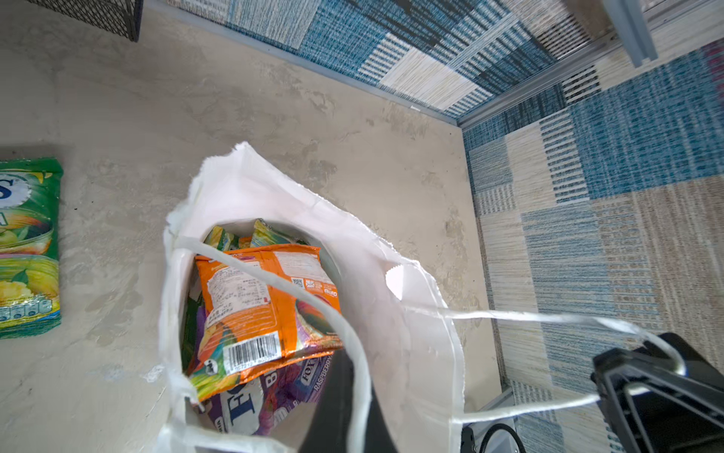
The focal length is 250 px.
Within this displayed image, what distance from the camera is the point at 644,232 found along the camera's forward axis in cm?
49.8

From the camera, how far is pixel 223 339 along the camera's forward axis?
181mm

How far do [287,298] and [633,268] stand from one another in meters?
0.696

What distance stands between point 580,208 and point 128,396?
2.828ft

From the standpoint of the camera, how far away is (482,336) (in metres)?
0.662

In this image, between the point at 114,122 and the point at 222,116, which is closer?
the point at 114,122

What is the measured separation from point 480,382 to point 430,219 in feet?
1.309

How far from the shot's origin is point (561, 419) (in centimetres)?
60.4

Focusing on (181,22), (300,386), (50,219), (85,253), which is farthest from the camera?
(181,22)

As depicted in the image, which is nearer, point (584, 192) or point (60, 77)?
point (60, 77)

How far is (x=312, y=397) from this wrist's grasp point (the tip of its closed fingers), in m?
0.168

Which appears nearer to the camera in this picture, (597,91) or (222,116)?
(222,116)

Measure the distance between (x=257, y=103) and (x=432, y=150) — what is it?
456 mm

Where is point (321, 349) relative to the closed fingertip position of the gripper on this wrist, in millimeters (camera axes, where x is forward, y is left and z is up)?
(111, 21, -48)

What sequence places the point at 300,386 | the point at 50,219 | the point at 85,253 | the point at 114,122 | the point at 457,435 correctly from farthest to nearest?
the point at 114,122 → the point at 85,253 → the point at 50,219 → the point at 300,386 → the point at 457,435

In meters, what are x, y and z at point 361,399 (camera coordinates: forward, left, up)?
(0.071, -0.004, -0.048)

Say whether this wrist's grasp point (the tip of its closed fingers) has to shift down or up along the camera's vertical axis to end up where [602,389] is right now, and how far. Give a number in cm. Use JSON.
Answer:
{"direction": "down", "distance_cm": 4.2}

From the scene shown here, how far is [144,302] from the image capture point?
0.303 m

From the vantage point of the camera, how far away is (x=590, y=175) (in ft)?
1.861

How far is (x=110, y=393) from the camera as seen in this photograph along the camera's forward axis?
0.899 ft

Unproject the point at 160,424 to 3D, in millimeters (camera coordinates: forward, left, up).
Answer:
(291, 215, -222)

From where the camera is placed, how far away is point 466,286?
25.93 inches

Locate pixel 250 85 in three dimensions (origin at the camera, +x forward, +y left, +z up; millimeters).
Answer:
(426, 163, 210)

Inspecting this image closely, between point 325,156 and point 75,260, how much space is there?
0.365 meters

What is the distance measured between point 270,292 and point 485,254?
0.734m

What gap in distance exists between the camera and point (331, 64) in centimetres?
54.8

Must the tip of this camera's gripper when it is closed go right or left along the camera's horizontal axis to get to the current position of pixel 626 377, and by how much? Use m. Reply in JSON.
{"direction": "right", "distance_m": 0.158}
